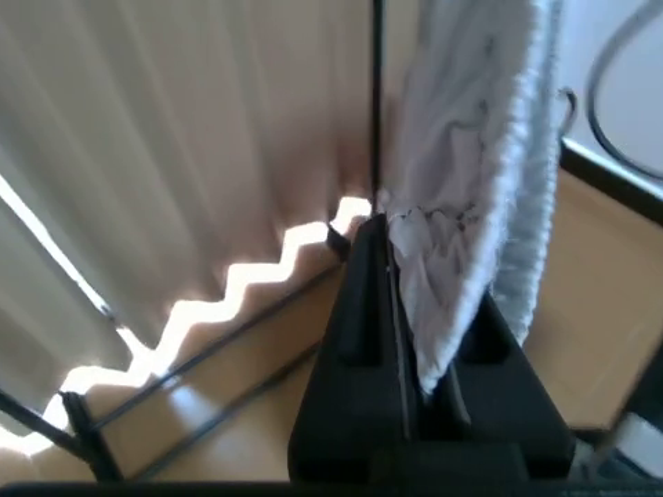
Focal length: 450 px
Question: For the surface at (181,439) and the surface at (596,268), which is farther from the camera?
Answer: The surface at (596,268)

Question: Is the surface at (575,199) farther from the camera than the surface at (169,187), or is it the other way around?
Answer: The surface at (575,199)

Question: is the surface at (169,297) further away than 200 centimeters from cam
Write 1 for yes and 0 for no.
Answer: 0

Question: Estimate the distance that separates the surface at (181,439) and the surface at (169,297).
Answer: 31.8 centimeters

